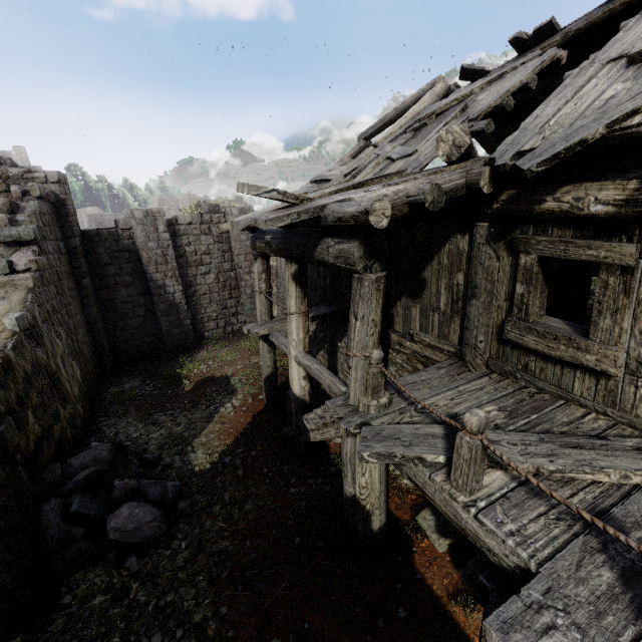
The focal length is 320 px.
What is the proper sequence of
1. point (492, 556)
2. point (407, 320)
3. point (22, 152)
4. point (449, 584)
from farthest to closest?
1. point (22, 152)
2. point (407, 320)
3. point (449, 584)
4. point (492, 556)

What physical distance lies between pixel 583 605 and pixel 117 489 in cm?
691

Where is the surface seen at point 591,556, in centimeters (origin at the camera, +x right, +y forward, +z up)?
(199, 236, -173)

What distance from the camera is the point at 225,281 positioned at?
54.1 ft

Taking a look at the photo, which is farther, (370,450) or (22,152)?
(22,152)

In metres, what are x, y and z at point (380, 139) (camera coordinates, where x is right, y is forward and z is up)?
(1.64, 8.81, 4.97)

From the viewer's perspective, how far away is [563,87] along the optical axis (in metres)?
4.41

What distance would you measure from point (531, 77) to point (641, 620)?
761 centimetres

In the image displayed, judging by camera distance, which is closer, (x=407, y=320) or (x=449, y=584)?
(x=449, y=584)

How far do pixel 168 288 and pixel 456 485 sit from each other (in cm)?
1437

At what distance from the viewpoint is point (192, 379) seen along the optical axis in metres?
11.8

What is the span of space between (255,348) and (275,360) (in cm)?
568

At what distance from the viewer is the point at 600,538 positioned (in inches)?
97.3

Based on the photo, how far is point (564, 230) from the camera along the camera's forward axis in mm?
3949

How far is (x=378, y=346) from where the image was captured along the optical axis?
14.3 feet

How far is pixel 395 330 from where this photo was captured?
6973 millimetres

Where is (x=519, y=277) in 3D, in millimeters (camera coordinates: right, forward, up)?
(2753, 4461, 606)

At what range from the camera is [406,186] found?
4016mm

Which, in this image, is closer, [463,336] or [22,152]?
[463,336]

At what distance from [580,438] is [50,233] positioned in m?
13.7

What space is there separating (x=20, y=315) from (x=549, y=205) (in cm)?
1006

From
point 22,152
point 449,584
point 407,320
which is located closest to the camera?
point 449,584

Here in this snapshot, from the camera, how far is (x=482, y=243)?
4770 millimetres
